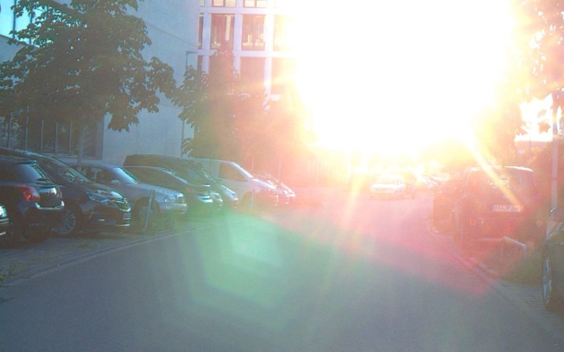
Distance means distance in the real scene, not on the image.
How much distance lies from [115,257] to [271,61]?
59.1 metres

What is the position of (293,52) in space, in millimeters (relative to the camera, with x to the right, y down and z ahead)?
(1010, -9744, 72262)

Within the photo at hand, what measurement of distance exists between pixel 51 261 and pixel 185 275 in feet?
7.91

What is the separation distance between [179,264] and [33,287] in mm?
3110

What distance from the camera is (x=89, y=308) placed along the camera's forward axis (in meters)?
9.21

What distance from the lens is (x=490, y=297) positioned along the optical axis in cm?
1012

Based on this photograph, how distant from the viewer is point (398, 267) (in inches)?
522

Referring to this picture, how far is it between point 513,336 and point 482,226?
8.48m

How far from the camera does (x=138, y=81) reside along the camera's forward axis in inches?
813

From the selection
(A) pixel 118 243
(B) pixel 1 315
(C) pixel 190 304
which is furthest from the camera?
(A) pixel 118 243

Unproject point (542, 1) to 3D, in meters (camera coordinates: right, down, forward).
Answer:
(3.55, -2.27, 11.73)

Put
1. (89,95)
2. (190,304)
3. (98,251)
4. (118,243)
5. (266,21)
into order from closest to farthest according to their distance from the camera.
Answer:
(190,304) → (98,251) → (118,243) → (89,95) → (266,21)

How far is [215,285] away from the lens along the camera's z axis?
36.3 ft

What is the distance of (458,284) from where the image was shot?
11.3m

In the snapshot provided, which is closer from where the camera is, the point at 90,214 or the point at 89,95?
the point at 90,214

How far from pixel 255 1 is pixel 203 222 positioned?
163ft

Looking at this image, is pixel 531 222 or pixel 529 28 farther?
pixel 531 222

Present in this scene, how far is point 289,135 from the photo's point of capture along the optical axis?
44638 mm

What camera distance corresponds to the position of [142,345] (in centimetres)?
745

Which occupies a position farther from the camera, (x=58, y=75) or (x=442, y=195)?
(x=442, y=195)

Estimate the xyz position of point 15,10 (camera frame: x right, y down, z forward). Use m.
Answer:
(-6.00, -3.57, 19.98)

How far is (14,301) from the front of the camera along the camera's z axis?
31.8 feet

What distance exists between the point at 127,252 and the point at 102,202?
90.9 inches
